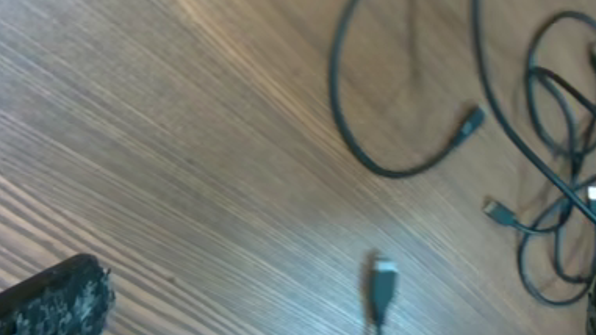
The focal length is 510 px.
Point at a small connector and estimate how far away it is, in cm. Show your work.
Position in the image: (382, 277)
Opposite edges: (376, 324), (385, 259)
Span in the image = sqrt((385 - 376)**2 + (324 - 259)**2) = 66 px
True span ~ 5.1 cm
Depth = focal length * true span / span in the image = 510 * 5.1 / 66 = 39.4 cm
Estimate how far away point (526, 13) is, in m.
0.47
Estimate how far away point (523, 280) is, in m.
0.50
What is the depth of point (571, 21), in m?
0.51
